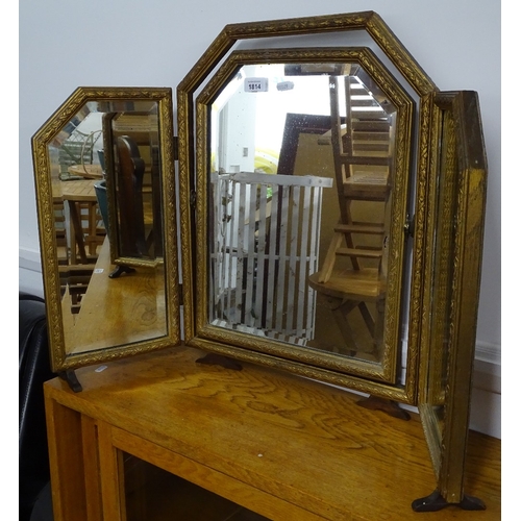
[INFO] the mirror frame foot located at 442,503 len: 9 centimeters
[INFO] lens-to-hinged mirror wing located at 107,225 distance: 144 centimeters
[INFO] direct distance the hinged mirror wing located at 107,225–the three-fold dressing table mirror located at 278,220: 28 centimeters
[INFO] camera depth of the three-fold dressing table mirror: 139 centimeters
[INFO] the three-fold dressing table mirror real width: 69 centimeters
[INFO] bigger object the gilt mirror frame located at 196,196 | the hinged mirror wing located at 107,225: The gilt mirror frame
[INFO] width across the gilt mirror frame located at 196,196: 38 centimeters
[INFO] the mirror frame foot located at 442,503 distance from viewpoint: 116 centimeters
